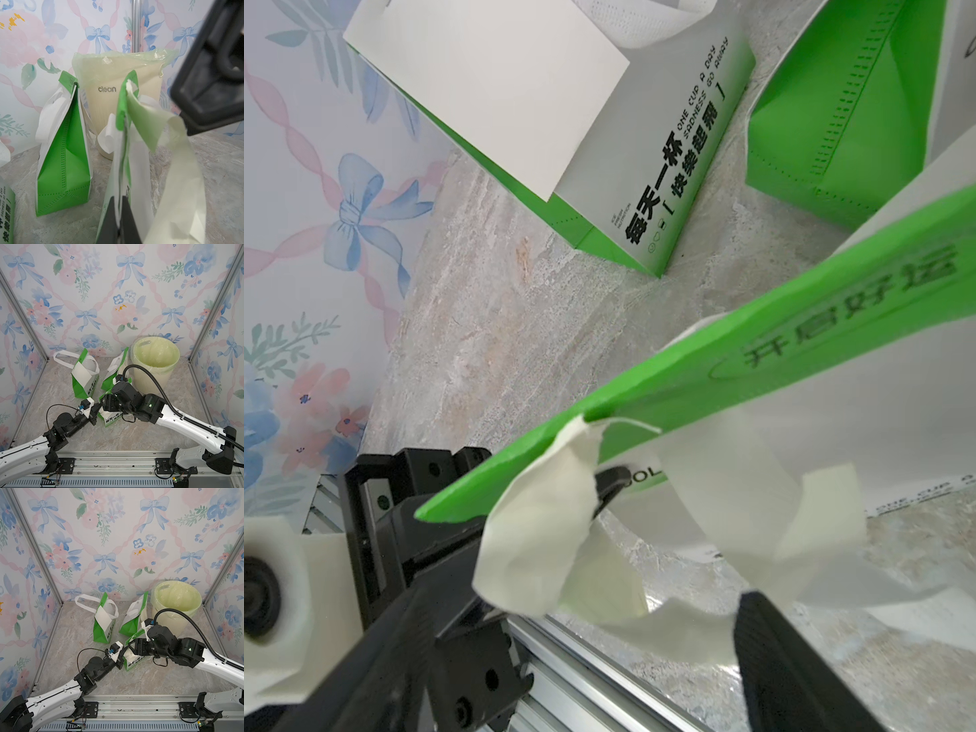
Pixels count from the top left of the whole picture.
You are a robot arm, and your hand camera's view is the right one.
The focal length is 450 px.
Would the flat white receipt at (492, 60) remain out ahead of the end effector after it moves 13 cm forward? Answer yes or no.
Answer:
yes
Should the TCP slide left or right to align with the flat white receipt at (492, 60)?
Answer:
left
